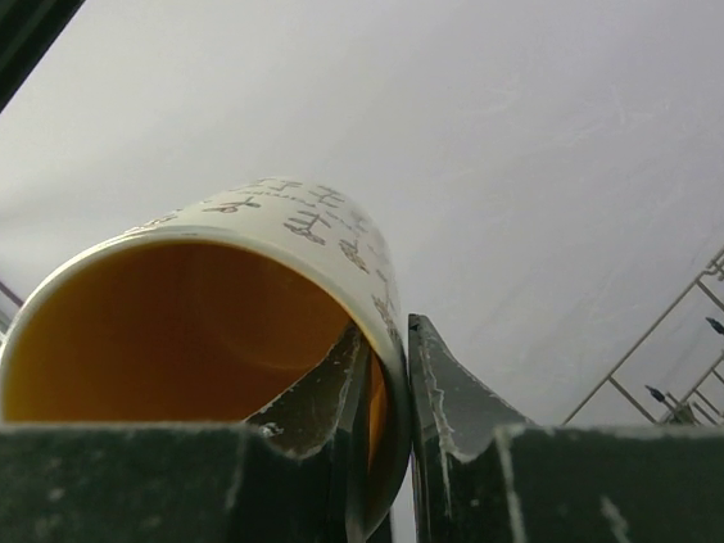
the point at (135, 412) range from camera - 157 mm.
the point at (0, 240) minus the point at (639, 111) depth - 144 mm.
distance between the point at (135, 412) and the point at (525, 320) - 600 mm.
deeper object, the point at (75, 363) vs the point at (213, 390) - The point at (213, 390).
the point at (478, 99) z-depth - 666 mm.
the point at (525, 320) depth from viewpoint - 692 mm.
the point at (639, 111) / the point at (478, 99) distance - 193 mm.
